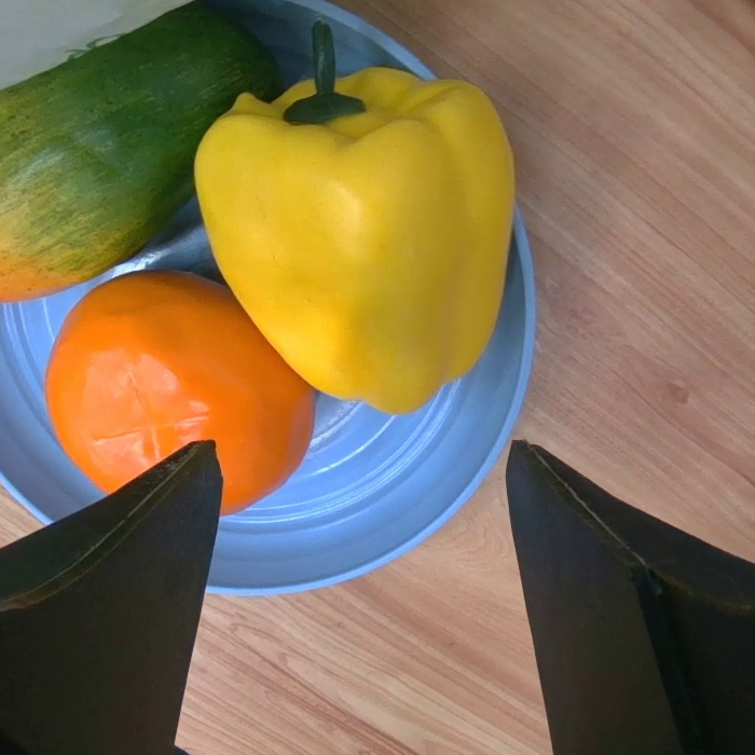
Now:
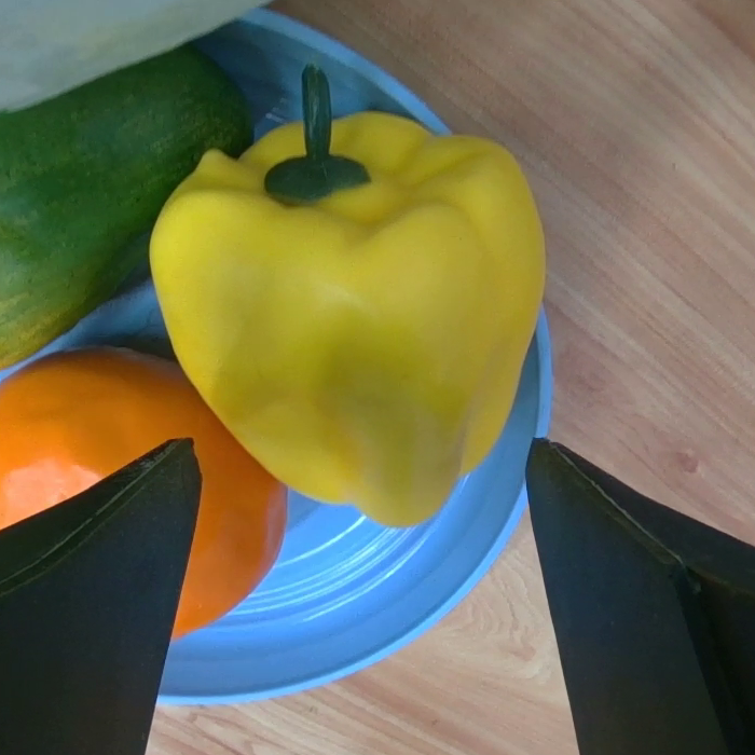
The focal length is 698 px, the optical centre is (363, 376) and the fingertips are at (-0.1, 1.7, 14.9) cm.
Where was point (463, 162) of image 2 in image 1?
[439, 94]
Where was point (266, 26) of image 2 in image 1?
[291, 0]
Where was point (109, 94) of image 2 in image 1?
[168, 51]
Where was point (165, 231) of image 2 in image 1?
[205, 148]
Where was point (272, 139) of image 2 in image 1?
[294, 89]
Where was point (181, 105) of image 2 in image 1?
[223, 62]
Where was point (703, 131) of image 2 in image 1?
[673, 84]
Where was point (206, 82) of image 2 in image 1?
[243, 46]
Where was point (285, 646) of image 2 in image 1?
[310, 551]
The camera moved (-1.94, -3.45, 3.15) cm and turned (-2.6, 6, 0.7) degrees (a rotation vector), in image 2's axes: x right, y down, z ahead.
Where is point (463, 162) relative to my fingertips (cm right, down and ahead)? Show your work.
Same point in image 1: (439, 94)
Lens distortion: small
Corrected for the turn = (439, 94) rotated by (2.6, -6, -0.7) degrees = (363, 58)
Parallax in y = 58 - 162 = -104 px
Pixels from centre = 58 - 376 = -318 px
Depth = (focal length * move down - pixels from centre * move ahead) / parallax = (698 * (-3.45) - (-318) * 3.15) / (-104) = (-2408.1 - (-1001.7)) / (-104) = -1406.4 / (-104) = 13.5 cm
Right of the camera = (x - centre x) * depth / focal length = (463 - 363) * 13.5 / 698 = 1.9 cm
Down from the camera = (y - centre y) * depth / focal length = (162 - 376) * 13.5 / 698 = -4.1 cm
Offset = (right, down, depth) - fingertips = (1.9, -4.1, 13.5) - (-0.1, 1.7, 14.9) = (2.0, -5.8, -1.4) cm
Would the fingertips close on that exact spot? no
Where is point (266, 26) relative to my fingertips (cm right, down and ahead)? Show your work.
Same point in image 1: (291, 0)
Lens distortion: small
Corrected for the turn = (291, 0) rotated by (2.6, -6, -0.7) degrees = (208, -47)
Parallax in y = -47 - 26 = -73 px
Pixels from centre = -47 - 376 = -423 px
Depth = (focal length * move down - pixels from centre * move ahead) / parallax = (698 * (-3.45) - (-423) * 3.15) / (-73) = (-2408.1 - (-1332.45)) / (-73) = -1075.65 / (-73) = 14.7 cm
Right of the camera = (x - centre x) * depth / focal length = (266 - 363) * 14.7 / 698 = -2.0 cm
Down from the camera = (y - centre y) * depth / focal length = (26 - 376) * 14.7 / 698 = -7.4 cm
Offset = (right, down, depth) - fingertips = (-2.0, -7.4, 14.7) - (-0.1, 1.7, 14.9) = (-1.9, -9.1, -0.2) cm
Would the fingertips close on that exact spot? no
